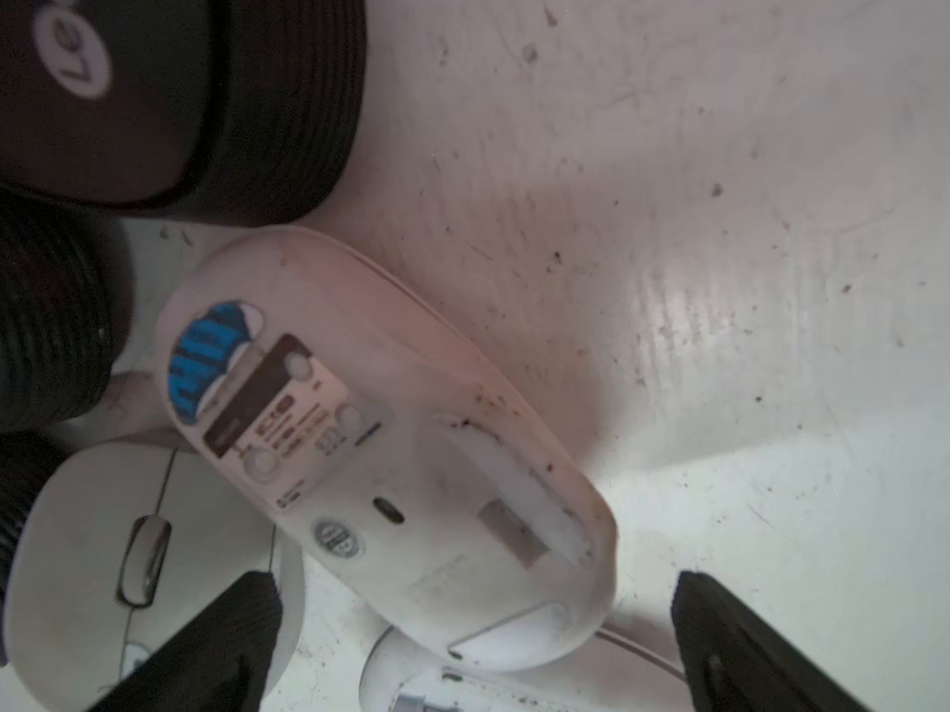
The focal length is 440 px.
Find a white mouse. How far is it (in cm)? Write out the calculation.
Pixel: (329, 392)
Edges: (196, 271), (591, 633)
Size in the image = sqrt((591 - 196)^2 + (633 - 271)^2) = 536 px
Real size: about 10.1 cm
Distance = focal length * real size / size in the image = 440 * 10.1 / 536 = 8.3 cm
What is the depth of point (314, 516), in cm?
8.9
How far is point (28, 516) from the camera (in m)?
0.110
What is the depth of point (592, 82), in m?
0.081
